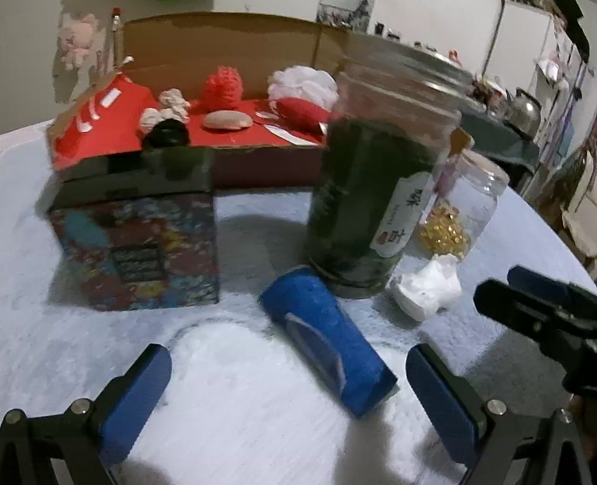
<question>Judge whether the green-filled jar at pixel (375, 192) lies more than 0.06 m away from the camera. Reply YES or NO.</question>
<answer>YES</answer>
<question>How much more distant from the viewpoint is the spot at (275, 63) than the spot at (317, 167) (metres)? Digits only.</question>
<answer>0.155</answer>
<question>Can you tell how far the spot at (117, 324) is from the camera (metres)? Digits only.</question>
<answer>0.113</answer>
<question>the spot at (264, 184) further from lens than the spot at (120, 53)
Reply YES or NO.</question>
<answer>NO</answer>
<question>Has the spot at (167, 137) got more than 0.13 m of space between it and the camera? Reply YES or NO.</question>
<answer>YES</answer>
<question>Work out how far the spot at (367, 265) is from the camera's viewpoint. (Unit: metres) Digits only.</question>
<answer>0.137</answer>
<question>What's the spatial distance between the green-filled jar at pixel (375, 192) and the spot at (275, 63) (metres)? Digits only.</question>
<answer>0.356</answer>
